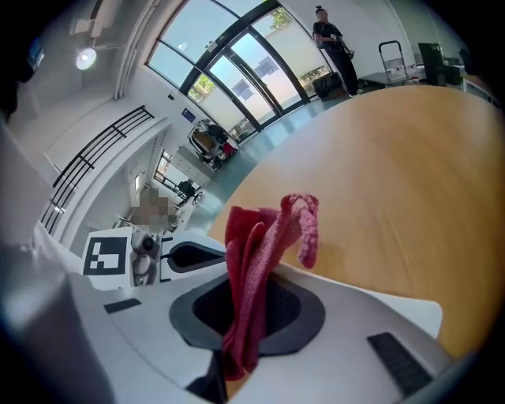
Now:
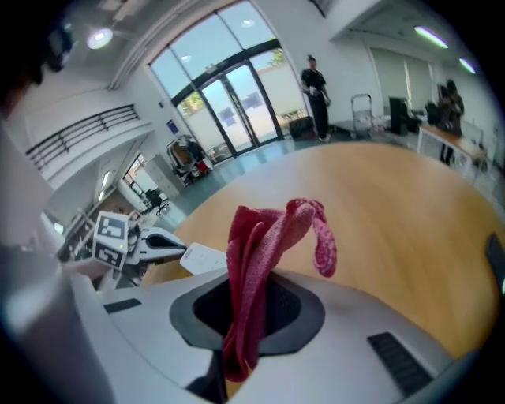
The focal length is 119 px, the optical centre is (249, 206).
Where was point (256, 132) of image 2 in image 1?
[277, 100]
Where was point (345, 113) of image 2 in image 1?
[372, 66]
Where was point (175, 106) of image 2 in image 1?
[185, 94]
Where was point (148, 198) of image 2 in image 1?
[182, 190]
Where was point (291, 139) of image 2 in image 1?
[318, 100]
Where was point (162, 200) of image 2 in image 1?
[196, 189]
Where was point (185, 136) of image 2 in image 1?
[204, 121]
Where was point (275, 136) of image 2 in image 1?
[299, 99]
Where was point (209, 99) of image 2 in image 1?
[219, 77]
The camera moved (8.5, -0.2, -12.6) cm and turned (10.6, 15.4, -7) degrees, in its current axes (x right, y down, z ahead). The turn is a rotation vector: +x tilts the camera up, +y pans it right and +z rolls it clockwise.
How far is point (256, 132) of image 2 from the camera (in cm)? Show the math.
Same point in image 1: (277, 100)
Lens distortion: too large to triangulate
Estimated depth ≈ 313.0 cm
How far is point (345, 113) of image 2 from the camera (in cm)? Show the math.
Same point in image 1: (372, 66)
Lens distortion: too large to triangulate
Estimated depth ≈ 216.8 cm
